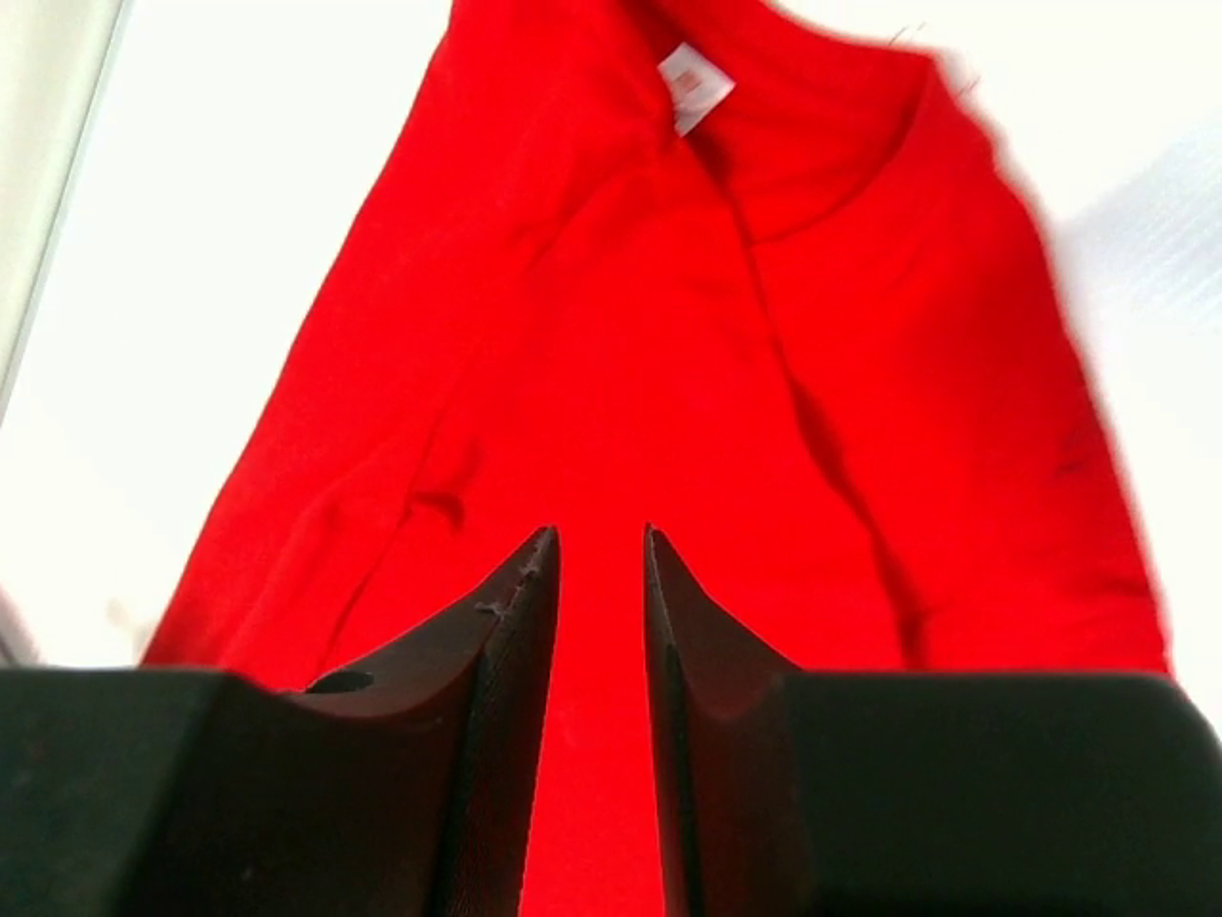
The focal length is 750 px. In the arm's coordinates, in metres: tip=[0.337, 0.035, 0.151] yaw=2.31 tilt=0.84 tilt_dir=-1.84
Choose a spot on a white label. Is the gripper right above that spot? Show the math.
White label: at (697, 85)
Spot straight below the gripper: (810, 446)
Gap right in the image ~ -0.046 m
Gap up in the image ~ 0.125 m
Image right, in the arm's axes = (cos(yaw), sin(yaw)) = (cos(2.31), sin(2.31)) = (-0.674, 0.739)
Image up, in the arm's axes = (-sin(yaw), cos(yaw)) = (-0.739, -0.674)
Move = gap right * image right + gap up * image up = -0.046 * (-0.674, 0.739) + 0.125 * (-0.739, -0.674) = (-0.061, -0.118) m
Goal = tip + move = (0.337, 0.035) + (-0.061, -0.118) = (0.276, -0.083) m
Length of the move = sqrt((-0.061)**2 + (-0.118)**2) = 0.133 m
Lined up (within 0.02 m)? 0.133 >= 0.02, so no
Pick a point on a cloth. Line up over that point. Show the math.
Cloth: at (766, 335)
Spot straight below the gripper: (810, 446)
Gap right in the image ~ -0.017 m
Gap up in the image ~ 0.037 m
Image right, in the arm's axes = (cos(yaw), sin(yaw)) = (cos(2.31), sin(2.31)) = (-0.674, 0.739)
Image up, in the arm's axes = (-sin(yaw), cos(yaw)) = (-0.739, -0.674)
Move = gap right * image right + gap up * image up = -0.017 * (-0.674, 0.739) + 0.037 * (-0.739, -0.674) = (-0.016, -0.038) m
Goal = tip + move = (0.337, 0.035) + (-0.016, -0.038) = (0.321, -0.003) m
Length of the move = sqrt((-0.016)**2 + (-0.038)**2) = 0.041 m
Lined up to begin with (within 0.02 m)? 0.041 >= 0.02, so no
